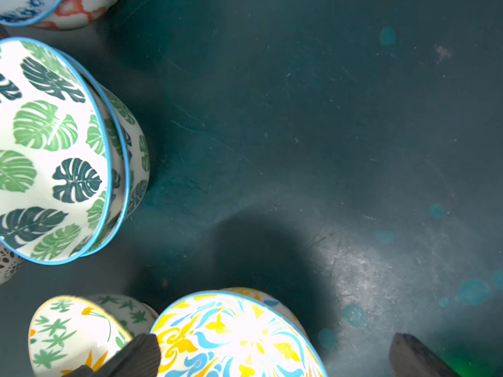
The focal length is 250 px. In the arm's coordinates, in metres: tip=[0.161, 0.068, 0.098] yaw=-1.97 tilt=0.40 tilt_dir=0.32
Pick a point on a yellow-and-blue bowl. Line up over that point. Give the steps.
Yellow-and-blue bowl: pixel (241, 356)
Going straight down, the gripper lands at: (305, 264)
Error right in the image ≈ -0.043 m
Error up in the image ≈ -0.065 m
Image right, in the arm's axes = (cos(yaw), sin(yaw)) = (cos(-1.97), sin(-1.97)) = (-0.389, -0.921)
Image up, in the arm's axes = (-sin(yaw), cos(yaw)) = (0.921, -0.389)
Move = error right × image right + error up × image up = -0.043 × (-0.389, -0.921) + (-0.065) × (0.921, -0.389) = (-0.043, 0.065) m
Target = tip + move = (0.161, 0.068) + (-0.043, 0.065) = (0.118, 0.133) m
Length of the move = √((-0.043)² + 0.065²) = 0.078 m
Lined up to begin with (within 0.02 m)? 0.078 ≥ 0.02, so no
